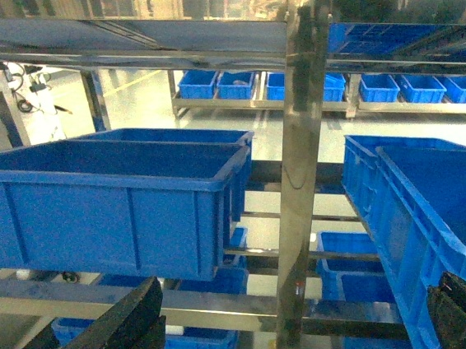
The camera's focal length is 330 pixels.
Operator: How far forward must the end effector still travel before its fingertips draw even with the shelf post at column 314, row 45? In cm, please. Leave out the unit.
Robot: 25.8
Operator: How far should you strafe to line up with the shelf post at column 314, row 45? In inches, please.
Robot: right by 1.2
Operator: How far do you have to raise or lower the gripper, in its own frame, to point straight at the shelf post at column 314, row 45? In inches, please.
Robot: up by 1.7
